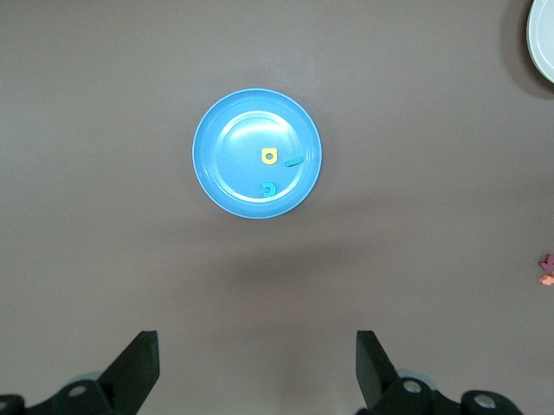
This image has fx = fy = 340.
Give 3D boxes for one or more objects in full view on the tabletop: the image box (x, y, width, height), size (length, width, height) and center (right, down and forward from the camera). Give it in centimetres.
blue plate: [192, 89, 130, 130]; [19.4, 19.3, 1.6]; [-3.1, -8.2, 52.9] cm

